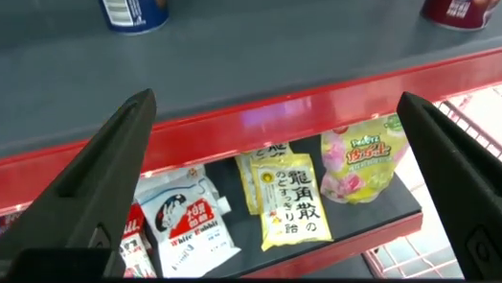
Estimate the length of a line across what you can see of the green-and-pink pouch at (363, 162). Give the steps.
Actual size ≈ 14.2 cm
Edge pixels: (325, 172), (401, 153)
Size in pixels = √((401 − 325)² + (172 − 153)²) = 78 px
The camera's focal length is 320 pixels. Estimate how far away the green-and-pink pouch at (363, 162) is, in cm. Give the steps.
Distance from the camera = focal length × actual size / size in pixels = 320 × 14.2 / 78 = 58.3 cm
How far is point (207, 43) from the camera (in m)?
0.308
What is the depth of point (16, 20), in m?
0.360
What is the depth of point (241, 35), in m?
0.318
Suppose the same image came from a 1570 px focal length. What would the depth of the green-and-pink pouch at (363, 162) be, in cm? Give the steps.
Distance from the camera = focal length × actual size / size in pixels = 1570 × 14.2 / 78 = 285.8 cm
